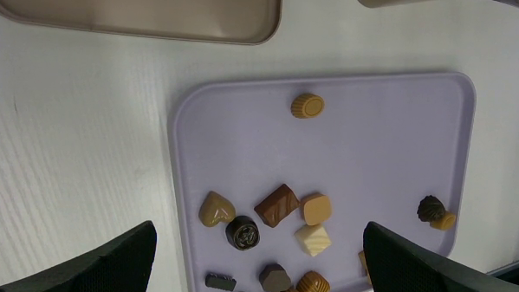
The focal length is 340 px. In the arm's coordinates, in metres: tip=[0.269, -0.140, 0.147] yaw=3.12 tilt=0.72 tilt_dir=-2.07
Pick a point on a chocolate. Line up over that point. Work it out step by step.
Chocolate: pixel (282, 202)
Spot straight below the gripper: (197, 173)
Gap right in the image ≈ 0.067 m
Gap up in the image ≈ -0.028 m
Image right, in the arm's axes = (cos(yaw), sin(yaw)) = (cos(3.12), sin(3.12)) = (-1.000, 0.022)
Image up, in the arm's axes = (-sin(yaw), cos(yaw)) = (-0.022, -1.000)
Move = gap right × image right + gap up × image up = 0.067 × (-1.000, 0.022) + (-0.028) × (-0.022, -1.000) = (-0.066, 0.029) m
New position = tip + move = (0.269, -0.140) + (-0.066, 0.029) = (0.203, -0.111) m
Distance to move = √((-0.066)² + 0.029²) = 0.072 m
Already lined up (within 0.02 m)? 0.072 ≥ 0.02, so no
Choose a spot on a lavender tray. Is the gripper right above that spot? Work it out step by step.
Lavender tray: pixel (386, 146)
Spot straight below the gripper: (197, 173)
Gap right in the image ≈ 0.184 m
Gap up in the image ≈ 0.013 m
Image right, in the arm's axes = (cos(yaw), sin(yaw)) = (cos(3.12), sin(3.12)) = (-1.000, 0.022)
Image up, in the arm's axes = (-sin(yaw), cos(yaw)) = (-0.022, -1.000)
Move = gap right × image right + gap up × image up = 0.184 × (-1.000, 0.022) + 0.013 × (-0.022, -1.000) = (-0.184, -0.009) m
New position = tip + move = (0.269, -0.140) + (-0.184, -0.009) = (0.085, -0.149) m
Distance to move = √((-0.184)² + (-0.009)²) = 0.184 m
Lined up (within 0.02 m)? 0.184 ≥ 0.02, so no
